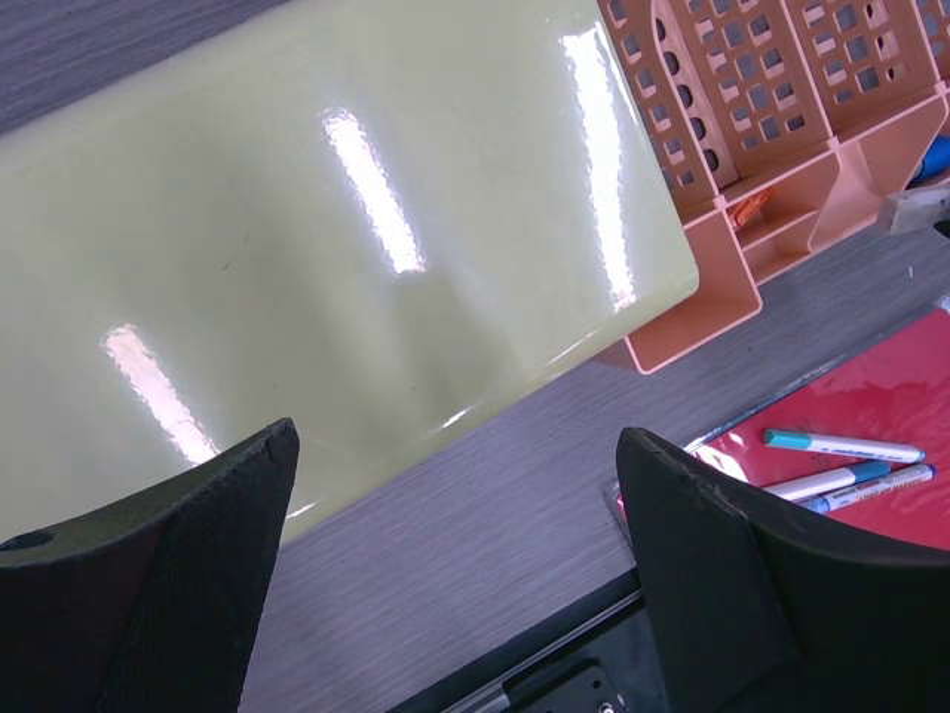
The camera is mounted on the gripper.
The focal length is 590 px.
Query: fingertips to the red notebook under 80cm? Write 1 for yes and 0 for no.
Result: 1
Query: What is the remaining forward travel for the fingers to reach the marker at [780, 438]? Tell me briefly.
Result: 13.9cm ahead.
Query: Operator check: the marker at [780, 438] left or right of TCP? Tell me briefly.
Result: Confirmed: right.
